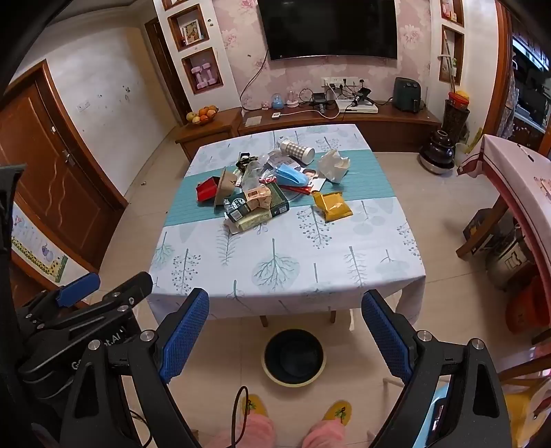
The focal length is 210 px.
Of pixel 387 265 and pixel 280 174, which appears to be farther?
pixel 280 174

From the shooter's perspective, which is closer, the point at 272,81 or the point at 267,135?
the point at 267,135

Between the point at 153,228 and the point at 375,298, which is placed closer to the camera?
the point at 375,298

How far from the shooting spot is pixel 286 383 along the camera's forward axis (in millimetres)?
654

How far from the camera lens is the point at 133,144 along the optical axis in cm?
207.2

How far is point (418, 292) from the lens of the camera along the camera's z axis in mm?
417

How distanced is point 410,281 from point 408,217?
1.050 meters

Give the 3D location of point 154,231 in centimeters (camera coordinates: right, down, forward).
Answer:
(-113.4, -5.1, 161.3)

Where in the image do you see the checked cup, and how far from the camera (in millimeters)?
[300, 152], 591 millimeters

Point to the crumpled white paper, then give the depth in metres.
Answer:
(332,165), 0.538 metres

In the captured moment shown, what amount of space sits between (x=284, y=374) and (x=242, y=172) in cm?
85.6

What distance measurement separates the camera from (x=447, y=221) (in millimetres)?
1177

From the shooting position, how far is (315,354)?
34.86 inches

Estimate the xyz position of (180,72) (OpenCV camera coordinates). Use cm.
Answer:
(-91.6, -145.1, 128.1)

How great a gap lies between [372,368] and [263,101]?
2.192 metres

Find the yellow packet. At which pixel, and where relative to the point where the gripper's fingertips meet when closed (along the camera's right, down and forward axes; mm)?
(332,205), offset (113, -109, 359)

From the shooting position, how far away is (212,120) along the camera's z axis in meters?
1.526

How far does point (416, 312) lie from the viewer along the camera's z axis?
0.467 m

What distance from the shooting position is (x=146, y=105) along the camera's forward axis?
7.100ft

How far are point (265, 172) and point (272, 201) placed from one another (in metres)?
0.145
